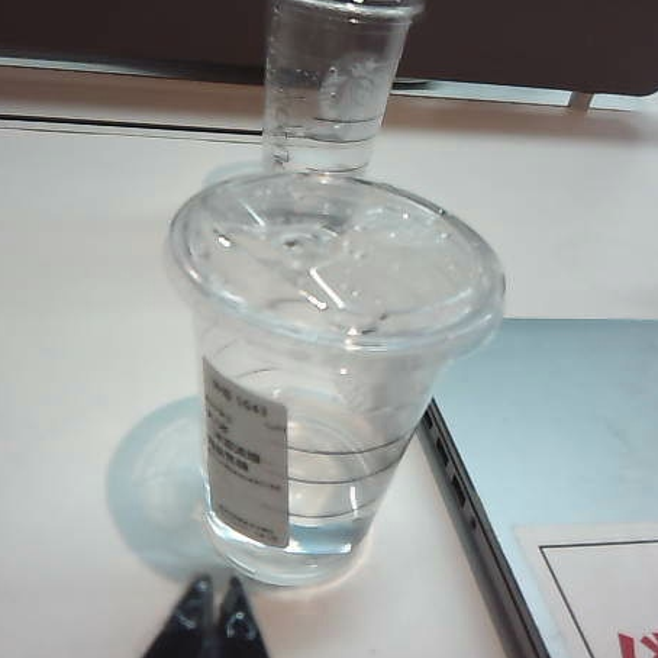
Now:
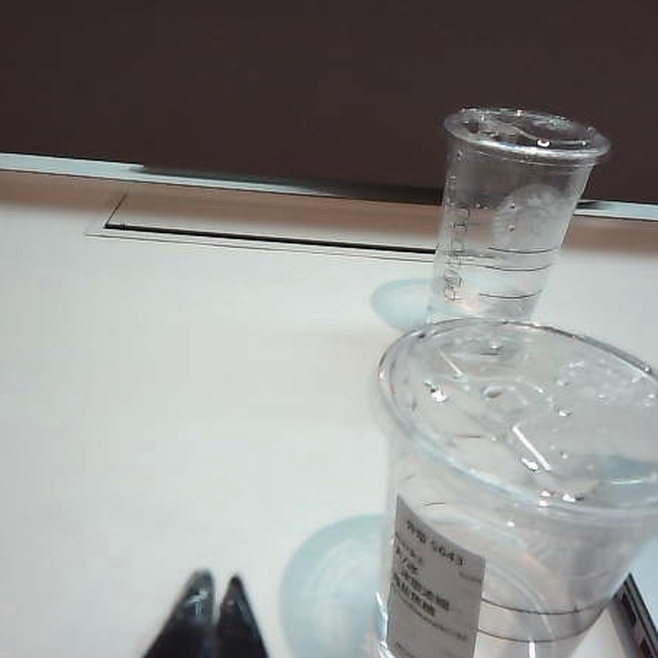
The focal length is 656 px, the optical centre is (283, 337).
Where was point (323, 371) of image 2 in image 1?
[152, 258]
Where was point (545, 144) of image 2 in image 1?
[360, 0]
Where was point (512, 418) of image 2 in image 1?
[307, 263]
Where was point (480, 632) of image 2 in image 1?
[292, 480]
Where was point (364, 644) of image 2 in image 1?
[194, 513]
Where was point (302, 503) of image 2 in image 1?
[130, 390]
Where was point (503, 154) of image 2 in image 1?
[318, 11]
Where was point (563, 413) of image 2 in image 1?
[357, 255]
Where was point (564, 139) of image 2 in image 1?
out of view
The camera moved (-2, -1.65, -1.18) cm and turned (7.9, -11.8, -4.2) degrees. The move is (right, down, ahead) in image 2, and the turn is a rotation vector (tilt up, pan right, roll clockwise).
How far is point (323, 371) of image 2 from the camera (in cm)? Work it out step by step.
In image 1: (152, 258)
Lens distortion: small
Corrected for the turn = (152, 258) rotated by (-7.9, 11.8, 4.2) degrees = (292, 345)
Shift in x = 292 - 323 = -31 px
Pixels from centre = 292 - 283 = 9 px
Depth = (focal length × move right - pixels from centre × move ahead) / shift = (656 × (-2) - 9 × (-1.18)) / (-31) = (-1312 - (-10.62)) / (-31) = -1301.38 / (-31) = 42.0 cm
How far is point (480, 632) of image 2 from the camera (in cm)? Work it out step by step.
In image 1: (292, 480)
Lens distortion: small
Corrected for the turn = (292, 480) rotated by (-7.9, 11.8, 4.2) degrees = (418, 589)
Shift in x = 418 - 480 = -62 px
Pixels from centre = 418 - 283 = 135 px
Depth = (focal length × move right - pixels from centre × move ahead) / shift = (656 × (-2) - 135 × (-1.18)) / (-62) = (-1312 - (-159.3)) / (-62) = -1152.7 / (-62) = 18.6 cm
